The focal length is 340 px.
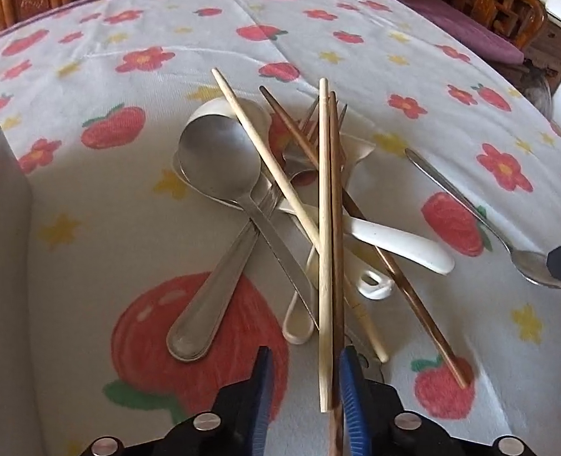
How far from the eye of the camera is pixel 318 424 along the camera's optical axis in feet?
0.399

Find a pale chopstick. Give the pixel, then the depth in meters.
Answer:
(324, 282), 0.142 meters

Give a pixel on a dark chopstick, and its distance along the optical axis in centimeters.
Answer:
(336, 427), 11.6 centimeters

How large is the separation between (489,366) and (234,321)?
5.15 inches

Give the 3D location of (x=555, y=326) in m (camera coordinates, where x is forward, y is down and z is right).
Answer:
(0.157, 0.056, 0.173)

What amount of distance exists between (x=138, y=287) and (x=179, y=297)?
21 millimetres

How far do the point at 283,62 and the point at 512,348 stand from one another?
285 millimetres

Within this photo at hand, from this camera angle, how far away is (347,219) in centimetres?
16.2

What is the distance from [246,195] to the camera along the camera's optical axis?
7.05 inches

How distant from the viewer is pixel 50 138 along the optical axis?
0.686ft

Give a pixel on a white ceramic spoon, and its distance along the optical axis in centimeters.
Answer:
(396, 240), 15.2 centimeters

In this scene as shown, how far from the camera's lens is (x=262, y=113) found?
7.98 inches

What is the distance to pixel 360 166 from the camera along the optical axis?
0.212 metres

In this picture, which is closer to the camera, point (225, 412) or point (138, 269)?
point (225, 412)

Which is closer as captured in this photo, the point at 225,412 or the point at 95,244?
the point at 225,412

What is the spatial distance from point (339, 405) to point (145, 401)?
8.0 cm

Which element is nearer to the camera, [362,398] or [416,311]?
[362,398]

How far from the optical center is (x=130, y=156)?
0.200 meters

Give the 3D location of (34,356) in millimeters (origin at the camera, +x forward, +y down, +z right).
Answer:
(123, 55, -119)

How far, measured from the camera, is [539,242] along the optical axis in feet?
0.645
